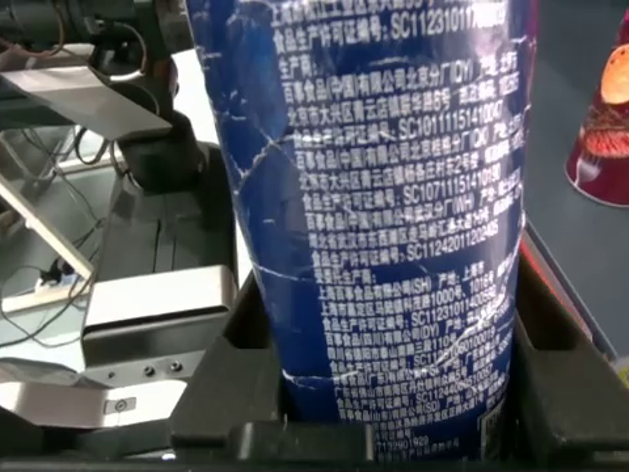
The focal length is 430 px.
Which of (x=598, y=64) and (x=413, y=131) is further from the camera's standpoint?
(x=598, y=64)

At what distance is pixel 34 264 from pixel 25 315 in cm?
21.1

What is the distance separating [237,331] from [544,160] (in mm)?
303

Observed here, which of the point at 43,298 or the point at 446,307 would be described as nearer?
the point at 446,307

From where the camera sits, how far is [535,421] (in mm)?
70

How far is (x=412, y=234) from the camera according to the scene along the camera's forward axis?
5.9cm

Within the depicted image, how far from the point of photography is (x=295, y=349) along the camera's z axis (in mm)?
72

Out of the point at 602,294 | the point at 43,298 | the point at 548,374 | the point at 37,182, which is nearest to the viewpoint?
the point at 548,374

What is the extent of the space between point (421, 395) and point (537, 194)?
269mm

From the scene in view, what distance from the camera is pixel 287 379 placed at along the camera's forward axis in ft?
0.255

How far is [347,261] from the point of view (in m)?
0.061

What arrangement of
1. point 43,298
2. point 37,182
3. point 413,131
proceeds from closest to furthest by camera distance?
1. point 413,131
2. point 43,298
3. point 37,182

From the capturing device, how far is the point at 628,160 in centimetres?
24.7

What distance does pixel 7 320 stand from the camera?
1.488 m

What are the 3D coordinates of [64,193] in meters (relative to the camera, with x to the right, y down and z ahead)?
(-1.036, -0.179, 1.883)

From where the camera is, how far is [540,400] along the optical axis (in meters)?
0.070

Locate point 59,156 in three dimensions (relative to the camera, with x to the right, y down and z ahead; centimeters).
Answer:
(-114.7, -36.0, 204.3)

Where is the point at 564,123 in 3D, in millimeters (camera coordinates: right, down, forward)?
(207, -93, 339)

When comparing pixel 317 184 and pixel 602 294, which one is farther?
pixel 602 294

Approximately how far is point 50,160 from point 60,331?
980mm

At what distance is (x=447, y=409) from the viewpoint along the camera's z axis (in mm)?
72

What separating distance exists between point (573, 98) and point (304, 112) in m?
0.395
